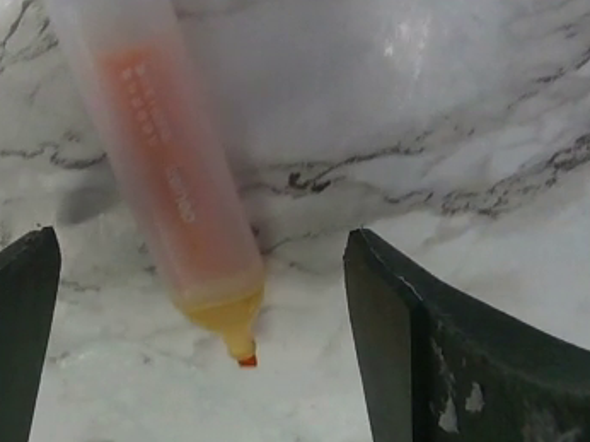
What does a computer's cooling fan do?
It moves air through the computer to keep its parts from overheating.
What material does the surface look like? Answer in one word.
Marble
How far are the fingers' ends from the uncapped orange pen at (162, 144)?
Around 2.6 centimeters.
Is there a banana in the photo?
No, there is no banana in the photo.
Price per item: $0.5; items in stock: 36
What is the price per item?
$0.5 per item
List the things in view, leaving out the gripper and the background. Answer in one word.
Pen
